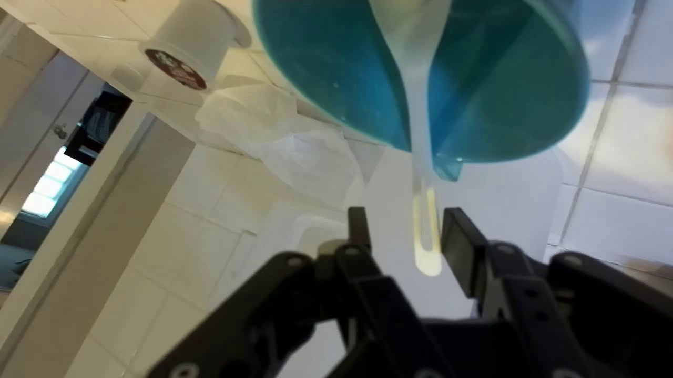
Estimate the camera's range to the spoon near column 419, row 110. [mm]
Roughly 152 mm.
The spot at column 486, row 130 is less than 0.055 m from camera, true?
no
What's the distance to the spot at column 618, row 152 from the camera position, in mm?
Somewhere near 206 mm.
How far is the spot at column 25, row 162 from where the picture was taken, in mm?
The camera is 2706 mm from the spot at column 25, row 162.
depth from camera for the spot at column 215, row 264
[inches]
It's 21.6 in away.
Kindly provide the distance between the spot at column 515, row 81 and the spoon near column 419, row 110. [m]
Roughly 0.039 m.
